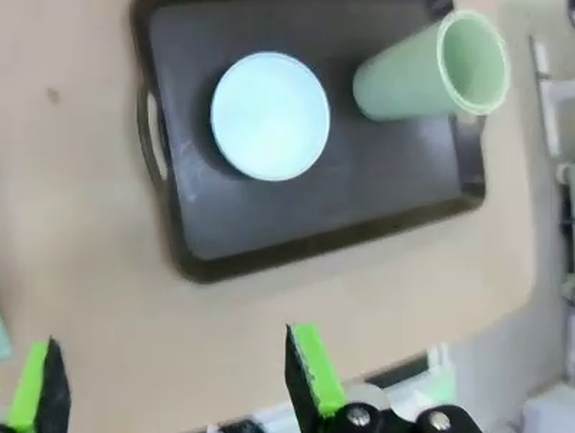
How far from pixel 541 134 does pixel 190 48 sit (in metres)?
1.85

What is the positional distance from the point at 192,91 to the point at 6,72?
18.0cm

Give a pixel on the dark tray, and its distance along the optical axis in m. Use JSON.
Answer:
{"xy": [375, 195], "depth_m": 0.579}

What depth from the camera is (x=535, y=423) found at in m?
1.95

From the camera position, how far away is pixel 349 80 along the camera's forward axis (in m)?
0.56

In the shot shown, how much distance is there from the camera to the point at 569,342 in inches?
82.74

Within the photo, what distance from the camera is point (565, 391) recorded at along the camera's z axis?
1964 millimetres

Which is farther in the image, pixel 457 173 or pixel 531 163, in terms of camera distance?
pixel 531 163

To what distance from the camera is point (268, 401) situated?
1.795 ft

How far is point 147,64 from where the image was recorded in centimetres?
45.7

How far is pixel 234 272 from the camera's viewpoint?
0.50 metres

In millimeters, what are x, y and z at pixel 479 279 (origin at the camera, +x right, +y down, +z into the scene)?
(255, 84, 662)

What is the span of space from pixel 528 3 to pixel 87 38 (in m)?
2.02

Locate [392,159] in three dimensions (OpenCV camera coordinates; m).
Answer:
(0.121, -0.064, 0.586)

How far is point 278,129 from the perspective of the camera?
18.63 inches

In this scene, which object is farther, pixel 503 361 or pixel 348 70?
pixel 503 361

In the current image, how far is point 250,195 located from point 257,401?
0.728ft

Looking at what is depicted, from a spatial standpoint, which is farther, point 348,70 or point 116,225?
point 348,70
